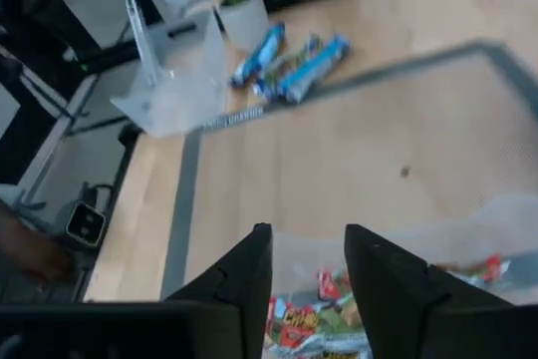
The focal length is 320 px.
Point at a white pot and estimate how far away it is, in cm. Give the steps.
Pixel: (244, 16)
Opposite edges: (226, 31), (268, 20)
Apparent span = √((268 − 226)² + (31 − 20)²) = 43 px
Physical span ≈ 7.1 cm
Distance = focal length × physical span ÷ apparent span = 320 × 7.1 ÷ 43 = 52.8 cm
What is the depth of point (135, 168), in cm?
47.2
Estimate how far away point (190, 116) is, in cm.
46.7
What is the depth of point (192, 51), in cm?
58.2
